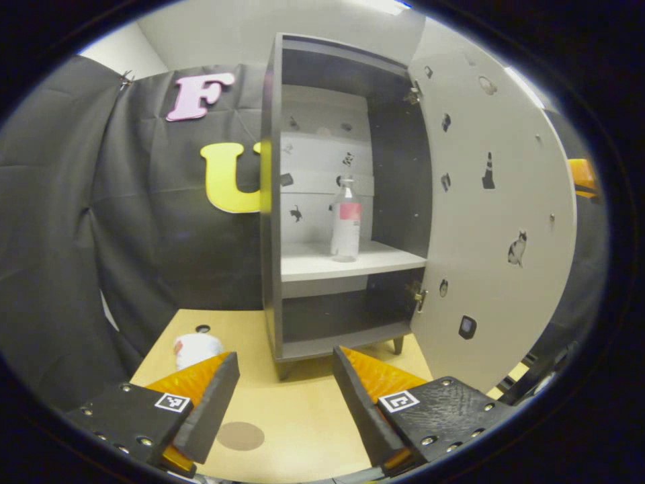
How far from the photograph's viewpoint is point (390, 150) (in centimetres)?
60.8

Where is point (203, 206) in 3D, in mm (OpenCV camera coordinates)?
(-440, -158, 702)

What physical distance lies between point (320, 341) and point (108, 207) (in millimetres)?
942

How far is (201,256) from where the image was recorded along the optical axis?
727mm

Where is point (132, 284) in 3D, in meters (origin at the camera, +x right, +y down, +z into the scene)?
(-0.759, 0.196, 0.600)

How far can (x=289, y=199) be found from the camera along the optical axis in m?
0.635

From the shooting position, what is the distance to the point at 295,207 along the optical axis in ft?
2.120

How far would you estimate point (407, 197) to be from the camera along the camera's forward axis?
1.856 ft

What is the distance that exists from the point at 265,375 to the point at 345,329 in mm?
259

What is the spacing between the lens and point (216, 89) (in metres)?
0.643

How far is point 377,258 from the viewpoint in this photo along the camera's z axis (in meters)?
0.512

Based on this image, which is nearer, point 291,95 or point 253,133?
point 291,95

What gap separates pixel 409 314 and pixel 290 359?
1.154ft

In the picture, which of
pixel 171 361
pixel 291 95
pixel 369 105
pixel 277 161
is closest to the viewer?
pixel 277 161

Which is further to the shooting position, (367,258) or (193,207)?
(193,207)

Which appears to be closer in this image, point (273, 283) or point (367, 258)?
point (273, 283)

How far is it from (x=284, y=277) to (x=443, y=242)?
35.7 cm

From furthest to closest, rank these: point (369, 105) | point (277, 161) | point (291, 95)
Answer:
point (369, 105) > point (291, 95) > point (277, 161)

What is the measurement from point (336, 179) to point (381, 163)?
0.172 metres

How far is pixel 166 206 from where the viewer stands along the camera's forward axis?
2.111 feet

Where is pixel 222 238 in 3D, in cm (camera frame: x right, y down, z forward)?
(-37.9, -1.7, 74.8)

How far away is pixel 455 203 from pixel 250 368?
691 millimetres

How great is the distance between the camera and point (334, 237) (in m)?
0.474
